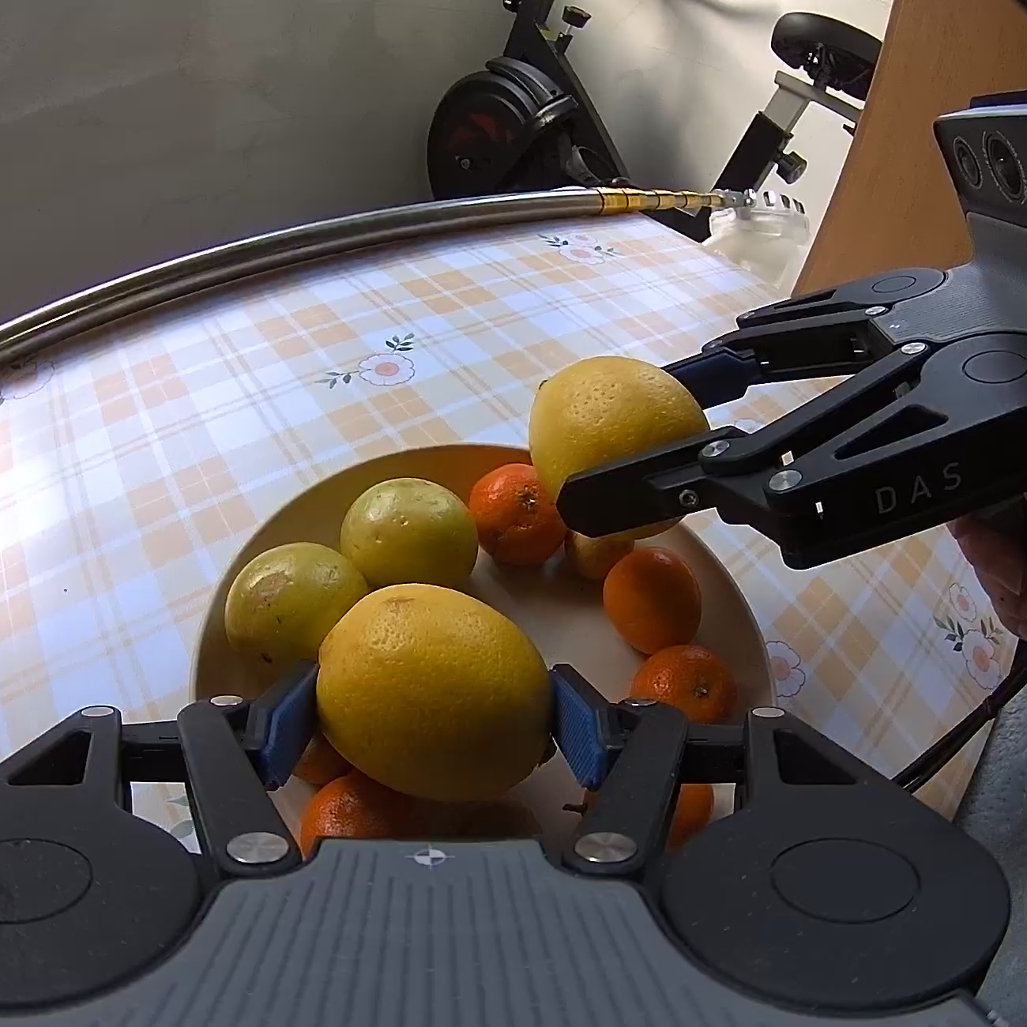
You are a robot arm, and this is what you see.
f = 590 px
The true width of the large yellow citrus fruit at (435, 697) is 0.053 m.
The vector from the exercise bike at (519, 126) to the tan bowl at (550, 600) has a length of 1.177 m.
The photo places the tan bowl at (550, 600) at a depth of 0.224 m.
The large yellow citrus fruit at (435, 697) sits 0.120 m from the camera.
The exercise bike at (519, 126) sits 1.007 m from the camera.
